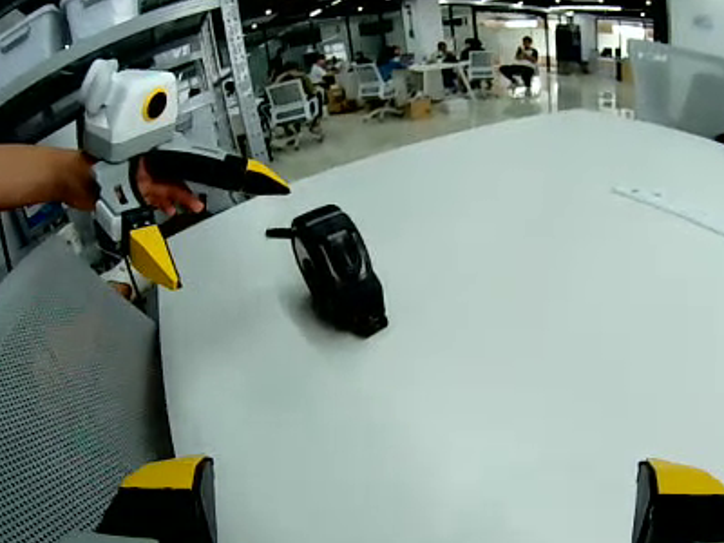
Is the tape measure at [337, 268] less than 0.2 metres away from where the picture was taken?
No.
So how far is the tape measure at [337, 268] from the spot at [451, 156]?
The vector from the tape measure at [337, 268] to the spot at [451, 156] has a length of 0.456 metres.
Range to the spot at [690, 297]?
Looking through the camera, the spot at [690, 297] is about 0.240 metres away.
camera distance: the spot at [451, 156] less than the spot at [239, 91]?
Yes.
Camera-to-spot at [192, 390] range?
The estimated depth of the spot at [192, 390] from the camera is 0.282 metres.
